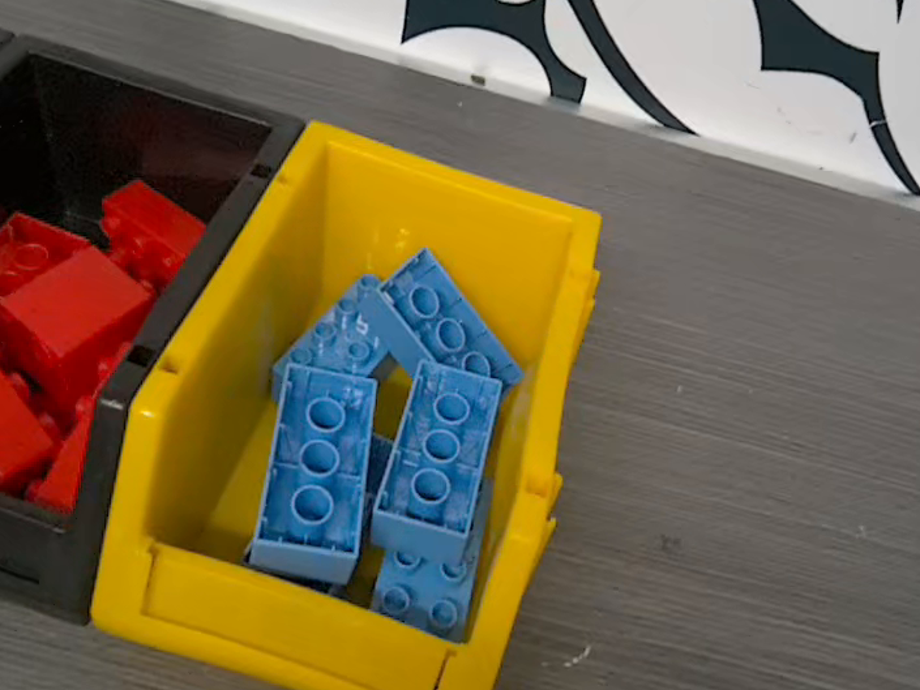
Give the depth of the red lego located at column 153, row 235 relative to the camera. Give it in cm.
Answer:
Roughly 35.5 cm.
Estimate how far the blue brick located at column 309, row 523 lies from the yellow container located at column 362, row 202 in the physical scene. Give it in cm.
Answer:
Somewhere around 12.9 cm.
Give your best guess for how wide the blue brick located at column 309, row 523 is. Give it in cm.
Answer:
3.1 cm wide.
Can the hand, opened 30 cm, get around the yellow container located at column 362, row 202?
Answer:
yes
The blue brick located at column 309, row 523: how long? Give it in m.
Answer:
That's around 0.068 m.
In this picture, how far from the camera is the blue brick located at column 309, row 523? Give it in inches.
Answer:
Looks like 10.7 in.
